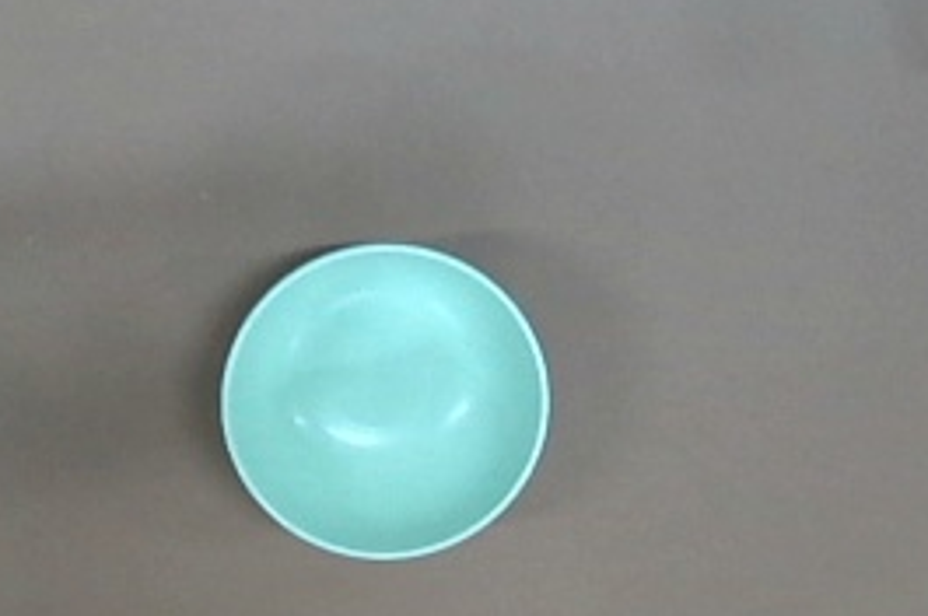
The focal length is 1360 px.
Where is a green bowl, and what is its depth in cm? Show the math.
Position in the image: (386, 404)
Opposite edges: (222, 402), (548, 402)
Apparent size = 548 - 222 = 326 px
Actual size ~ 13.6 cm
Depth = focal length * actual size / apparent size = 1360 * 13.6 / 326 = 56.7 cm
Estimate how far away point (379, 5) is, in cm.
57.7
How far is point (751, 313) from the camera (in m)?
0.601
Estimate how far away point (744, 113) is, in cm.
58.6
